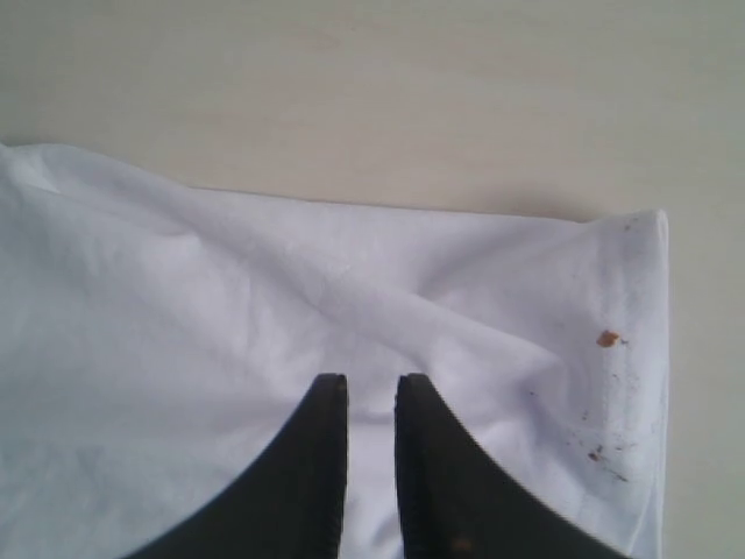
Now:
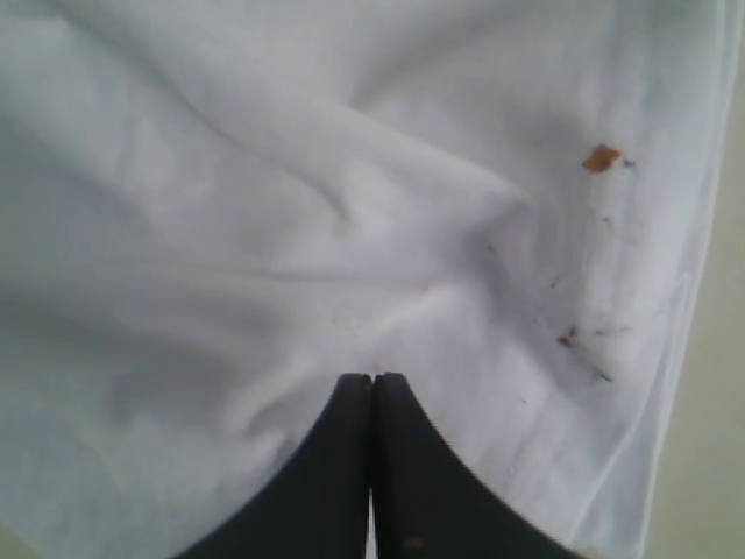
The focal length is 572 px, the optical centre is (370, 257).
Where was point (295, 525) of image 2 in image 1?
on the gripper
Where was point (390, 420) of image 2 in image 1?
on the gripper
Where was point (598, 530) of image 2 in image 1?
out of view
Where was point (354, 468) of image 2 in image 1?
on the gripper
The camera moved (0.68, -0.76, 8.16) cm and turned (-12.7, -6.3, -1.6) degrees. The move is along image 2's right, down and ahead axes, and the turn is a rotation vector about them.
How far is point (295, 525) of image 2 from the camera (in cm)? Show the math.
Match in image 1: it moves with the camera, so can't triangulate
Estimated depth ≈ 6.6 cm
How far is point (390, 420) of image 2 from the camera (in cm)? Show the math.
Match in image 1: it moves with the camera, so can't triangulate
Estimated depth ≈ 9.5 cm
